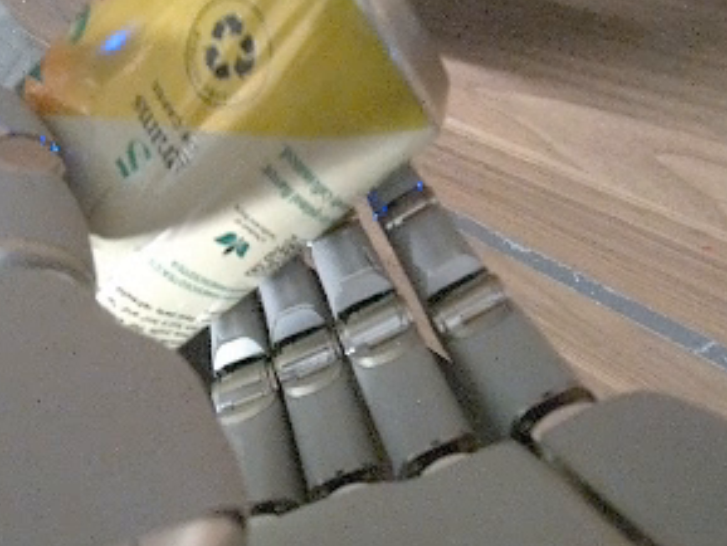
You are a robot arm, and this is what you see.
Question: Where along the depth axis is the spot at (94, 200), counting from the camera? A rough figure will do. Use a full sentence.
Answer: The spot at (94, 200) is at a depth of 11 cm.

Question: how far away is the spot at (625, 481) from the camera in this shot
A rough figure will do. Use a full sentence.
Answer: From the lens, the spot at (625, 481) is about 7 cm away.

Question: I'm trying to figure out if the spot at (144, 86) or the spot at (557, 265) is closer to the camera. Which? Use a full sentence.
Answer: Weighing the spot at (144, 86) against the spot at (557, 265) for camera distance, the nearer is the spot at (144, 86).

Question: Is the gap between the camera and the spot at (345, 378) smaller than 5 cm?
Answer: no

